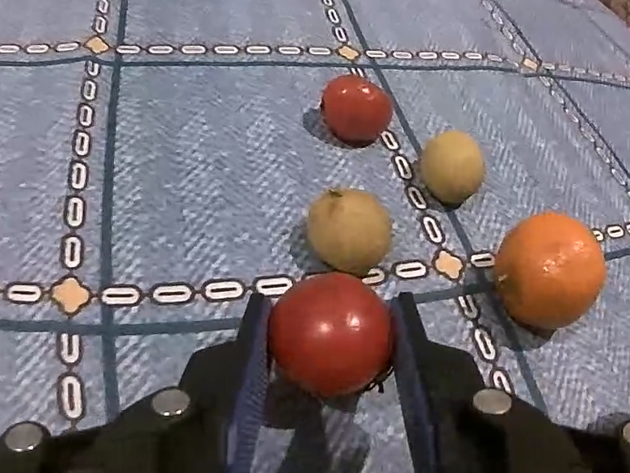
### the pale yellow fruit at (450, 166), width
1.0 inches

### The red tomato at (329, 327) is how far from the camera?
4.1 inches

### Do you know how wide the red tomato at (329, 327) is?
1.1 inches

